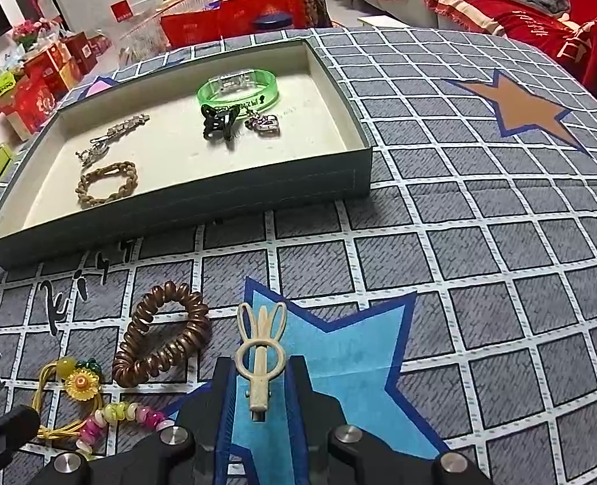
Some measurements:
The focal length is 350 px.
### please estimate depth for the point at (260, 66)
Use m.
0.335

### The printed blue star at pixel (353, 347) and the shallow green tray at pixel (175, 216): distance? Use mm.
130

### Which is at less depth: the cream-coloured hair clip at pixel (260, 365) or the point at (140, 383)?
cream-coloured hair clip at pixel (260, 365)

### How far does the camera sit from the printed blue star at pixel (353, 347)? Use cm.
15.8

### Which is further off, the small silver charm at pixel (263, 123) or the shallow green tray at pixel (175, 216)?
small silver charm

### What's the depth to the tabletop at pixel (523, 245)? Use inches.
7.3

